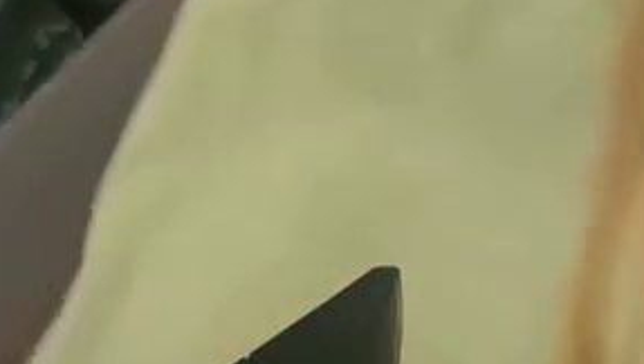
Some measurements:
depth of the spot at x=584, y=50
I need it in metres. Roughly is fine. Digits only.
0.16

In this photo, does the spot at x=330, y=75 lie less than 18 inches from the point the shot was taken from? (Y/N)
Y

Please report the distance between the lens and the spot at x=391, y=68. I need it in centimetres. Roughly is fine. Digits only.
19

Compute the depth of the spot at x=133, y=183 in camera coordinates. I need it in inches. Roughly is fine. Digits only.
8

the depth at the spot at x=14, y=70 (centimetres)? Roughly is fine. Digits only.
69

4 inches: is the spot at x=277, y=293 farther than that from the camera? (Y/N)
Y

